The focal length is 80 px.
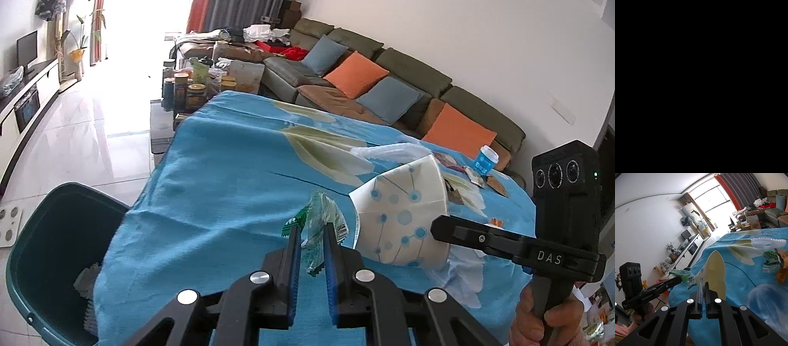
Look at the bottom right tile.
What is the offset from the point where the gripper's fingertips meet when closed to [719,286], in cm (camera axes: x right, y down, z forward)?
(2.6, -0.2, -0.4)

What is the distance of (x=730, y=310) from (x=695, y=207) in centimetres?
376.6

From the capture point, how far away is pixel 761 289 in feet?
0.395

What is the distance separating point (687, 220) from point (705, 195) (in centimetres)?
161.4

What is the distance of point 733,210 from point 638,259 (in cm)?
395.4

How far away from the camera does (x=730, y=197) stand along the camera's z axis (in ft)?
7.931

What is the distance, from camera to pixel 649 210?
1.816m

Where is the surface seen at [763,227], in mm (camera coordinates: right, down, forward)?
(782, -434, 764)

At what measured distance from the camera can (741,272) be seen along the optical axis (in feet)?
0.594

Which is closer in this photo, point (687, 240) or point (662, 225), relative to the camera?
point (662, 225)

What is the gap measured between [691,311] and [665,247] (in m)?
2.222

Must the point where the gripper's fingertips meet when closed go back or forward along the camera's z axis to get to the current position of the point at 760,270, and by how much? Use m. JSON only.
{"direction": "forward", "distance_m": 0.023}

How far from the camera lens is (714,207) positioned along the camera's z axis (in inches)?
127.17

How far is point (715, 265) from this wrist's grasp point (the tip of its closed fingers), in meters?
0.042

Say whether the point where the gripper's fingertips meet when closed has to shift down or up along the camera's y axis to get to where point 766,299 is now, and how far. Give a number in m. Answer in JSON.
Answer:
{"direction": "down", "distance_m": 0.024}

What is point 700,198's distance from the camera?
9.946 feet

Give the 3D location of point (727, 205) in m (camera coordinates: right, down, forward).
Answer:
(1.139, -2.454, 3.007)

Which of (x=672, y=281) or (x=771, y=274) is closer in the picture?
(x=771, y=274)

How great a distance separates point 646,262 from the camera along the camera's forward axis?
60.16 inches

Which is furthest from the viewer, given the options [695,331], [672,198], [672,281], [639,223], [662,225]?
[672,198]

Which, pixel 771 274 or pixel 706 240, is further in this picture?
pixel 706 240

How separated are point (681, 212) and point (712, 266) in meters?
3.585

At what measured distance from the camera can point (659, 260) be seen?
1.815m

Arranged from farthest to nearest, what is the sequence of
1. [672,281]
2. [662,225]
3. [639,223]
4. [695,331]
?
[662,225], [639,223], [672,281], [695,331]

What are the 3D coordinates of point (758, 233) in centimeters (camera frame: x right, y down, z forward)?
(22.6, -10.9, 26.0)

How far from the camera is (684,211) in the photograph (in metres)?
2.957

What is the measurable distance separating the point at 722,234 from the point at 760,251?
8.882 feet
